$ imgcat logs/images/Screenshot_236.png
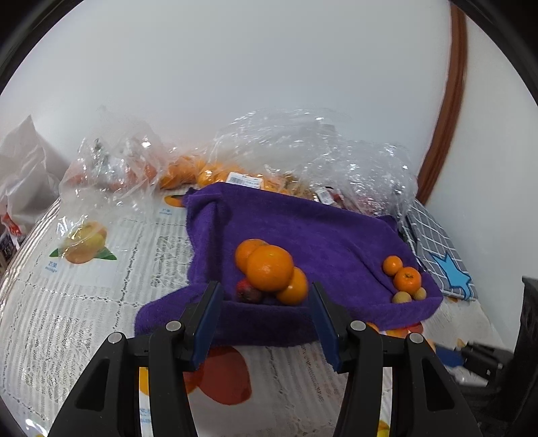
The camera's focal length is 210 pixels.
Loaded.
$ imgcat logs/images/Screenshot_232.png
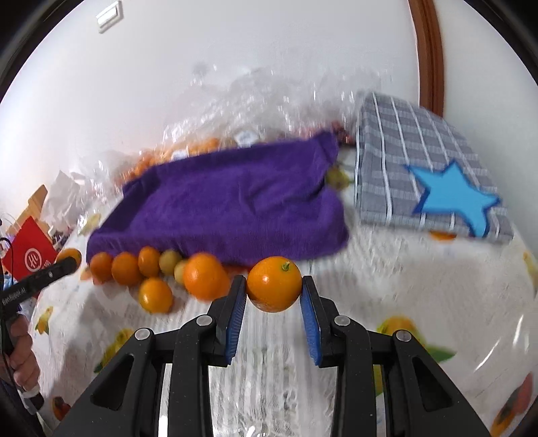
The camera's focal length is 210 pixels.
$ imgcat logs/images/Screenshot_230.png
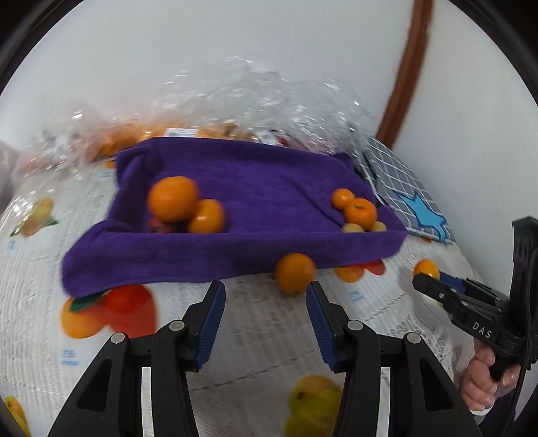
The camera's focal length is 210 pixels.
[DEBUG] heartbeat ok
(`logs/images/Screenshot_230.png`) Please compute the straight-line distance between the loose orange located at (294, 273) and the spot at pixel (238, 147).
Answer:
About 22.5 centimetres.
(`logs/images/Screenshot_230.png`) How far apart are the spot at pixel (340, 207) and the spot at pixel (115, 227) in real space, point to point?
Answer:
Roughly 25.8 centimetres.
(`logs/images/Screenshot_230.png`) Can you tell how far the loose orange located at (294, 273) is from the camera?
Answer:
Roughly 15.1 centimetres from the viewpoint.
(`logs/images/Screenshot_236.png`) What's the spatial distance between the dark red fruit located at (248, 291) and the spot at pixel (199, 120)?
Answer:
The distance is about 34.7 centimetres.
